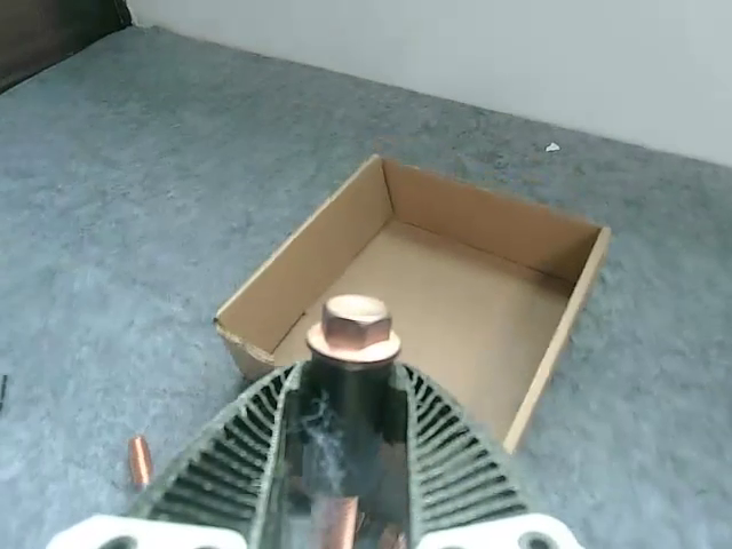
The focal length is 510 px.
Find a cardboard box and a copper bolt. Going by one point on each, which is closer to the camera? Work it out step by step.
Cardboard box: pixel (484, 275), depth: about 32.3 cm
Copper bolt: pixel (141, 463), depth: about 25.6 cm
Compare the depths: 25.6 < 32.3
Closer: copper bolt
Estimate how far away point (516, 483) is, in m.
0.09
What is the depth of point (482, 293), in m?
0.31
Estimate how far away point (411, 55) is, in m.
0.46
